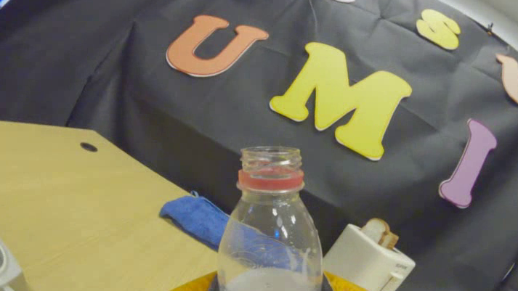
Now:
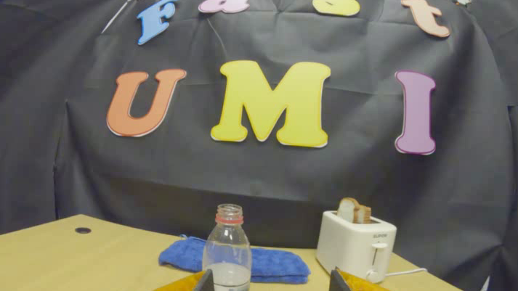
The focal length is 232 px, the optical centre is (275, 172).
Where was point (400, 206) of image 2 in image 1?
[415, 246]
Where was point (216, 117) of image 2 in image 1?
[282, 88]
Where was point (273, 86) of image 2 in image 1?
[352, 83]
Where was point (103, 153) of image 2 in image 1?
[148, 79]
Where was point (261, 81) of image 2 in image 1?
[342, 73]
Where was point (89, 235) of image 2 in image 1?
[92, 155]
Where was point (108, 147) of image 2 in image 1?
[156, 75]
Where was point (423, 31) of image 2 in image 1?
[505, 91]
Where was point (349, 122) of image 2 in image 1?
[408, 147]
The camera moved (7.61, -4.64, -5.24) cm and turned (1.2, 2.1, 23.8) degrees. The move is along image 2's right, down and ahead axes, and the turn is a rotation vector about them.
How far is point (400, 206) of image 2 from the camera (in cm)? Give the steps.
In image 1: (415, 246)
Lens distortion: too large to triangulate
Depth ≈ 65.2 cm
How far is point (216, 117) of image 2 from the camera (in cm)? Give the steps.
In image 1: (282, 88)
Lens distortion: too large to triangulate
Depth ≈ 69.9 cm
